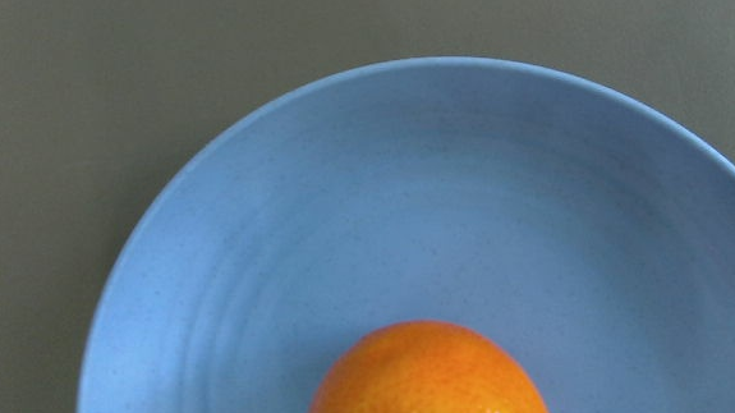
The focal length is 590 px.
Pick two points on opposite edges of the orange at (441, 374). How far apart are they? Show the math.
True size ≈ 5.8 cm
Edges: (327, 374), (526, 374)
Size in the image = 526 - 327 = 199 px
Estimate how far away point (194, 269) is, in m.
0.190
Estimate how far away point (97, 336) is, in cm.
18.1
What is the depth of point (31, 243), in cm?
22.0
